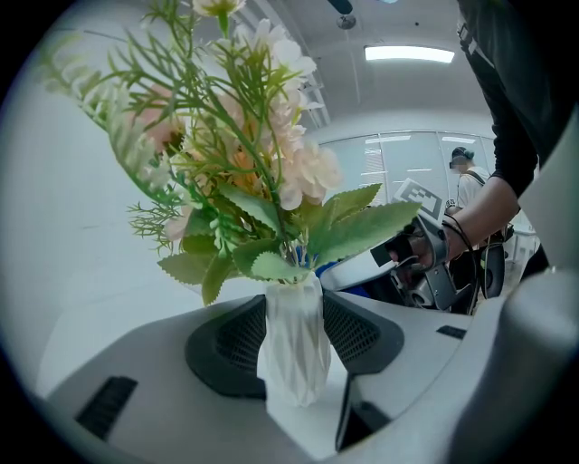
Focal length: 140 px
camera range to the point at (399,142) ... 1.64 m
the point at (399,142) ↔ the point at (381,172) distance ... 0.62 m
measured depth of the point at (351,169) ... 2.04 m
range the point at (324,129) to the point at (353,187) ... 1.16 m
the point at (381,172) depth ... 1.86 m
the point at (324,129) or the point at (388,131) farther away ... the point at (324,129)
